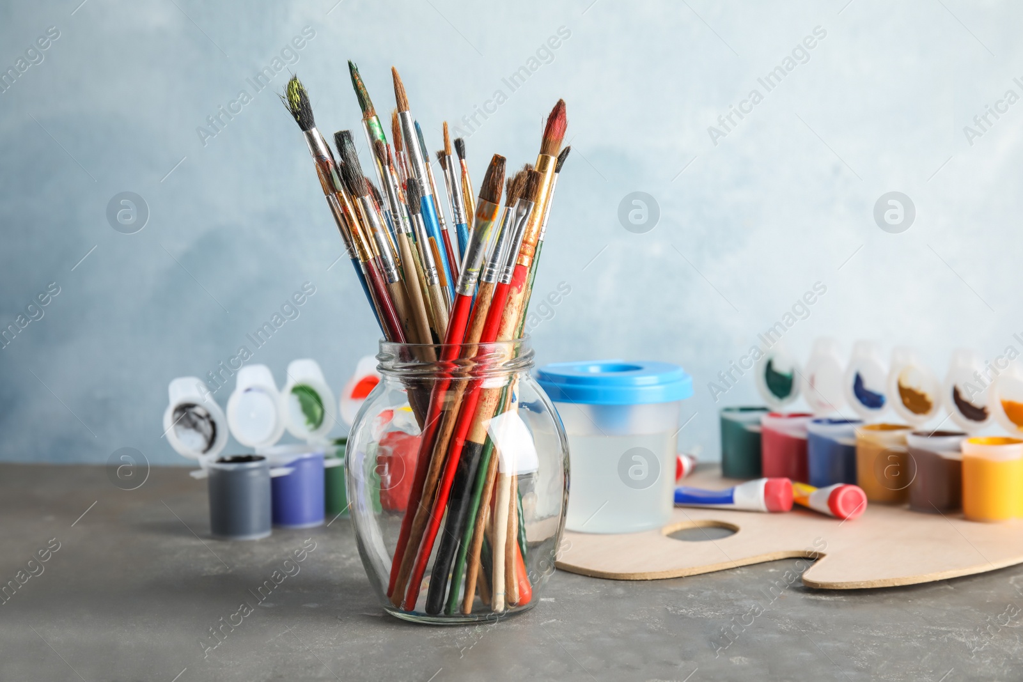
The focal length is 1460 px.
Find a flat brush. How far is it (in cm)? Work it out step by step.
Position in the image: (330, 182)
Opposite edges: (293, 76), (385, 335)
Size in the image = sqrt((385 - 293)**2 + (335 - 76)**2) = 275 px
True size ~ 11.1 cm
Depth = focal length * true size / size in the image = 1460 * 11.1 / 275 = 58.9 cm
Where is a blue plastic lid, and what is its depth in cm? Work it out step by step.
Position in the image: (614, 383)
Opposite edges: (536, 378), (692, 383)
Size in the image = sqrt((692 - 536)**2 + (383 - 378)**2) = 156 px
True size ~ 7.9 cm
Depth = focal length * true size / size in the image = 1460 * 7.9 / 156 = 73.9 cm
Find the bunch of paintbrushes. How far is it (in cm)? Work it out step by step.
Position in the image: (446, 328)
Opposite edges: (393, 71), (483, 606)
Size in the image = sqrt((483 - 393)**2 + (606 - 71)**2) = 543 px
True size ~ 21.7 cm
Depth = focal length * true size / size in the image = 1460 * 21.7 / 543 = 58.3 cm
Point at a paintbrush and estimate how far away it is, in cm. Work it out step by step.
Position in the image: (437, 406)
Opposite edges: (397, 605), (499, 155)
Size in the image = sqrt((499 - 397)**2 + (605 - 155)**2) = 461 px
True size ~ 18.3 cm
Depth = focal length * true size / size in the image = 1460 * 18.3 / 461 = 58.0 cm
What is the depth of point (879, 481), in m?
0.788
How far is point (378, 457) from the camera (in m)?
0.602
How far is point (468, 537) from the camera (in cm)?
57.4
